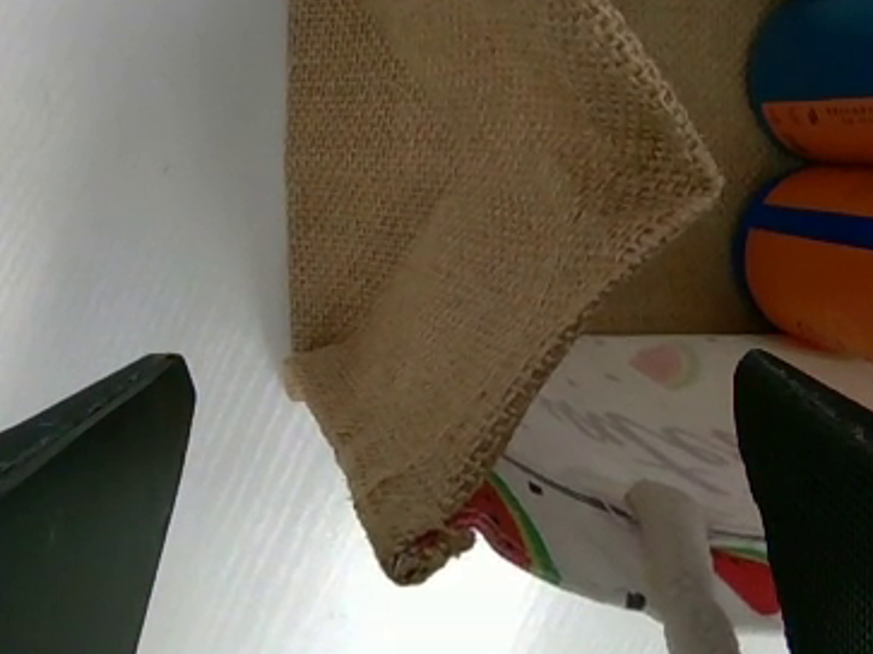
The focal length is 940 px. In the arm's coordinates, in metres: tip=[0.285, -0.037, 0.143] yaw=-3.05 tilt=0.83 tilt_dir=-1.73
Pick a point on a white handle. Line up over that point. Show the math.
White handle: pixel (701, 643)
Where the gripper would land: (453, 377)
Error right in the image ~ 0.028 m
Error up in the image ~ -0.034 m
Image right, in the arm's axes = (cos(yaw), sin(yaw)) = (cos(-3.05), sin(-3.05)) = (-0.996, -0.091)
Image up, in the arm's axes = (-sin(yaw), cos(yaw)) = (0.091, -0.996)
Move = error right * image right + error up * image up = 0.028 * (-0.996, -0.091) + (-0.034) * (0.091, -0.996) = (-0.031, 0.031) m
New position = tip + move = (0.285, -0.037) + (-0.031, 0.031) = (0.254, -0.006) m
Length of the move = sqrt((-0.031)**2 + 0.031**2) = 0.044 m
Lined up already (within 0.02 m)? 0.044 >= 0.02, so no
